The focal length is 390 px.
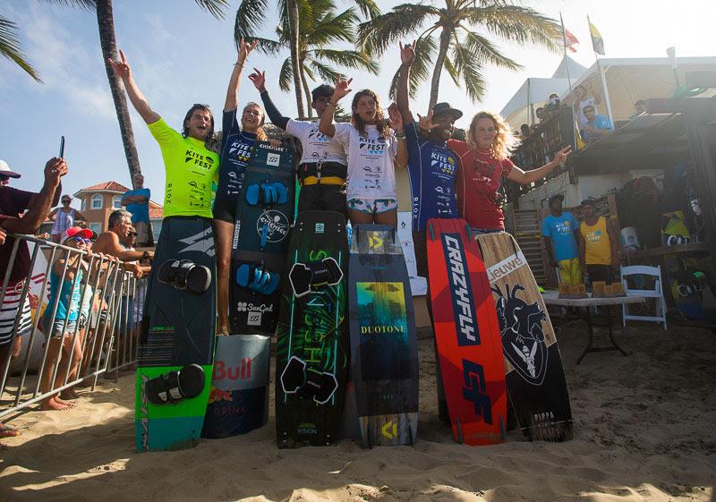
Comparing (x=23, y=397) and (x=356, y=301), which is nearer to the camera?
(x=356, y=301)

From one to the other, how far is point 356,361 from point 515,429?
3.95 feet

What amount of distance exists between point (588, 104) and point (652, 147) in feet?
7.08

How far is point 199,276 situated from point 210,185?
0.81 metres

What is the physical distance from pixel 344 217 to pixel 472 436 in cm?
172

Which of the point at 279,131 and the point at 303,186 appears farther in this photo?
the point at 279,131

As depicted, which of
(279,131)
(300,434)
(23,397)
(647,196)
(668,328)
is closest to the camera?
(300,434)

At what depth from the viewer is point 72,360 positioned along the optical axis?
3.47 meters

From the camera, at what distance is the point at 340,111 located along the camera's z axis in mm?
15625

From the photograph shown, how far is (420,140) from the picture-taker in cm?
312

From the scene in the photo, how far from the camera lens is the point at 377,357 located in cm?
251

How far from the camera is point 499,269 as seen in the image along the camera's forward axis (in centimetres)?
296

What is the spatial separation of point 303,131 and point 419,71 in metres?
11.9

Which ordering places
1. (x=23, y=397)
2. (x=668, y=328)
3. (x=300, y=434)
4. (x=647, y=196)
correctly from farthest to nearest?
(x=647, y=196), (x=668, y=328), (x=23, y=397), (x=300, y=434)

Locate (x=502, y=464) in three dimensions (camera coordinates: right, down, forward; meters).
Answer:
(0.75, 1.10, 2.02)

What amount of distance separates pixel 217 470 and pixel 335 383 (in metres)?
0.83

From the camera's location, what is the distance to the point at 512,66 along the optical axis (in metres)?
13.2

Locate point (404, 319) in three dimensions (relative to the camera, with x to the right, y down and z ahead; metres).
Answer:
(0.32, 0.47, 2.65)

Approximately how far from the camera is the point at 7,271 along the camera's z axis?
90.4 inches

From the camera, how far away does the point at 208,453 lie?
2.24 metres

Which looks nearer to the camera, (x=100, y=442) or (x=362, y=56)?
(x=100, y=442)

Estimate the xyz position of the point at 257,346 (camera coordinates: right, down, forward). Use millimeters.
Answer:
(-691, 657, 2691)

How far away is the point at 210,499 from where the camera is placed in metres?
1.69
